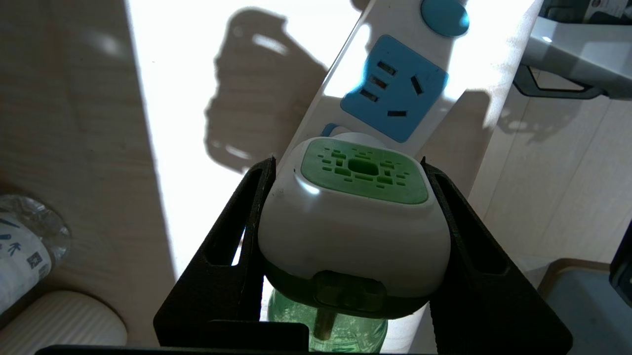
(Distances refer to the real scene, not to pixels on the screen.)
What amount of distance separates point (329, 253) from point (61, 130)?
22.6 centimetres

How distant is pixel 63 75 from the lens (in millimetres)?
193

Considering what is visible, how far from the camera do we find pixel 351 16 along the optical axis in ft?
0.510

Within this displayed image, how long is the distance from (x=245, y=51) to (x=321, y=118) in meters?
0.059

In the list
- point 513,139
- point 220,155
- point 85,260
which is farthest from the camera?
point 513,139

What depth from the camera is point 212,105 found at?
0.188 m

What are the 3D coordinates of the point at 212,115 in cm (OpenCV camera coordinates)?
(-6.3, -4.1, 19.0)

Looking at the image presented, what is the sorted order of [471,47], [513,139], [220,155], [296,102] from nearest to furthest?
1. [471,47]
2. [296,102]
3. [220,155]
4. [513,139]

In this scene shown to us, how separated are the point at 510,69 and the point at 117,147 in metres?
0.241

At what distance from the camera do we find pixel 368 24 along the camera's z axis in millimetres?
144

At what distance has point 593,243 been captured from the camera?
1.122 meters

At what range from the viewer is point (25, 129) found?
216 mm

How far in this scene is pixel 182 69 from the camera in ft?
0.588

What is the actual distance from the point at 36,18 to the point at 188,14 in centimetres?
9.2

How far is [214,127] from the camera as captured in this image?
19.5 centimetres

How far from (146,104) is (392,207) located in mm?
175

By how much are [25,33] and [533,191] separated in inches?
47.36

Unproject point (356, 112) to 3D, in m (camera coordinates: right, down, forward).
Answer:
(0.019, -0.034, 0.152)

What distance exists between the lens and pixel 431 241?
0.262 ft

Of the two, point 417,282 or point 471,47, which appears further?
point 471,47

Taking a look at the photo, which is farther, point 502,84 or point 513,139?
point 513,139

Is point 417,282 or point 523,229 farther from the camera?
point 523,229

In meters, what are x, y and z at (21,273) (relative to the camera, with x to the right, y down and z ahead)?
(-0.206, 0.063, 0.220)
